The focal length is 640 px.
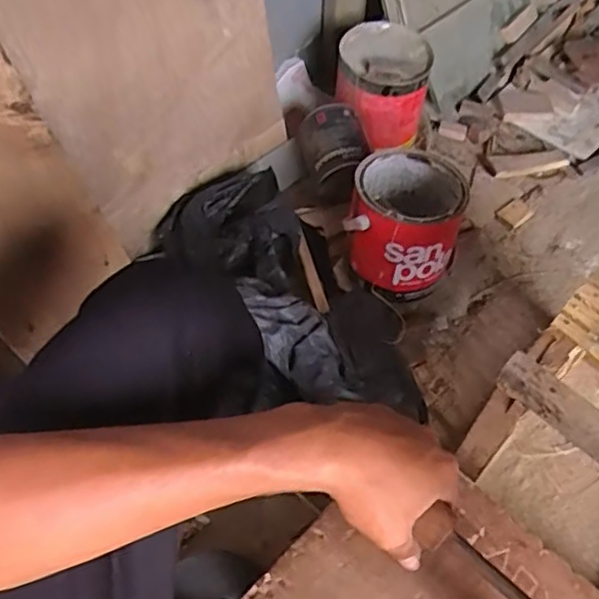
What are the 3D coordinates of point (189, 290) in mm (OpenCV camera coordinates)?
(-76, -6, 457)

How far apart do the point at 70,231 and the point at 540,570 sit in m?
0.652

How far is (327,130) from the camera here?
0.988m

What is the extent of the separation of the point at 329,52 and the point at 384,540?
961 mm

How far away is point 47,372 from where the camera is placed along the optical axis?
16.59 inches

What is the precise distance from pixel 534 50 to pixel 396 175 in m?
0.560

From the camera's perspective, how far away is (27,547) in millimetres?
339

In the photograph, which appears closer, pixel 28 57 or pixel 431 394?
pixel 28 57

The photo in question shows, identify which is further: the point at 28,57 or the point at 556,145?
the point at 556,145

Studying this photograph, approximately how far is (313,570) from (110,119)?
1.928ft

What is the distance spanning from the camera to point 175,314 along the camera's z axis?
0.437 metres

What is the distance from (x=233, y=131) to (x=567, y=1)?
0.836 m

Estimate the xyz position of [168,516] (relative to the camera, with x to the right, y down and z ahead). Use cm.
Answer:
(-7.3, 12.3, 36.3)

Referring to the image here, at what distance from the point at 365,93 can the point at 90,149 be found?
0.436 meters

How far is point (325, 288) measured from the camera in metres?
0.924

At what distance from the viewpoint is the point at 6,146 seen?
2.263 feet

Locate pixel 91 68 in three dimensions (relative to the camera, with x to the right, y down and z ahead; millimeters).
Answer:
(-236, -263, 763)

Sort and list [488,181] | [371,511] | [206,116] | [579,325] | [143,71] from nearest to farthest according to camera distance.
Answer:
[371,511] → [579,325] → [143,71] → [206,116] → [488,181]

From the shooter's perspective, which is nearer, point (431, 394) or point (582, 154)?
point (431, 394)

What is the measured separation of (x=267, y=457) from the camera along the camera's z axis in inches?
14.16

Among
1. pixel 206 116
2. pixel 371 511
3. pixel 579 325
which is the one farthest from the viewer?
pixel 206 116

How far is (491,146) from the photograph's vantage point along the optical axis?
1.138m

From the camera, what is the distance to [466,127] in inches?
45.56
